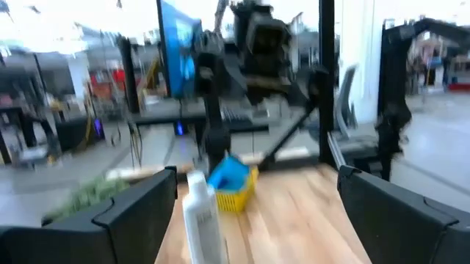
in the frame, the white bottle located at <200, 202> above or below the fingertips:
Below.
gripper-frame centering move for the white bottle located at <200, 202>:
7 cm left and 16 cm down.
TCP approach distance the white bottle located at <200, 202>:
20 cm.
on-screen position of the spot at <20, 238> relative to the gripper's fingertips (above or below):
Below.
